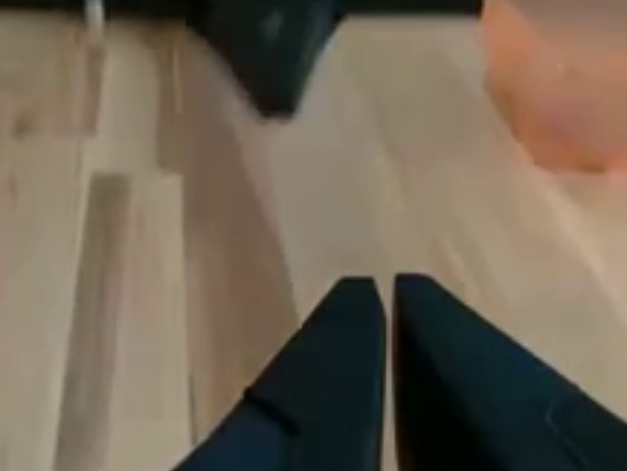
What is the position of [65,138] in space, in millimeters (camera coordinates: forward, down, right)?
(491, -52, -130)

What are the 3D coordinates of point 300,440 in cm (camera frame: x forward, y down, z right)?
(6.8, 1.4, -0.1)

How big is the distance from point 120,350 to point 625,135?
284mm

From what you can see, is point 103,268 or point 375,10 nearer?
point 103,268

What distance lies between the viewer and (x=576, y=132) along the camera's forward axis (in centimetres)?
48.4

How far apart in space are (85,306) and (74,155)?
0.409 ft

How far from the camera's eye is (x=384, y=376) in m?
0.083

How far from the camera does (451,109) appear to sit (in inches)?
21.77

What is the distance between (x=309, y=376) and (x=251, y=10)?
14.7cm

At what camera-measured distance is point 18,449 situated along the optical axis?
1.028 feet

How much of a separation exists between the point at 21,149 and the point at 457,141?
231 millimetres

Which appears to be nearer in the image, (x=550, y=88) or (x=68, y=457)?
(x=68, y=457)

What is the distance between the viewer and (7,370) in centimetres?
34.4

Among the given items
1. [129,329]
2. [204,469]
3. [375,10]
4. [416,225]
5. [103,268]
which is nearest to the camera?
[204,469]

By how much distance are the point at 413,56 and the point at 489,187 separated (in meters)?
0.166

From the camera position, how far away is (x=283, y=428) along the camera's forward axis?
70 mm

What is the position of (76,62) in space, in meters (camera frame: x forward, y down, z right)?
(0.574, -0.107, -0.146)

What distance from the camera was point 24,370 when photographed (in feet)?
1.131

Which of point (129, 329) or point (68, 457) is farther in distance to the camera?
point (129, 329)

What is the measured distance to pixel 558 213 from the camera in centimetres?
46.3

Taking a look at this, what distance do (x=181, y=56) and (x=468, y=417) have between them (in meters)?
0.539

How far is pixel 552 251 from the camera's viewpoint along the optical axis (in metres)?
0.433

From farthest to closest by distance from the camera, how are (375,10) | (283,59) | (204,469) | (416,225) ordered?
(375,10)
(416,225)
(283,59)
(204,469)
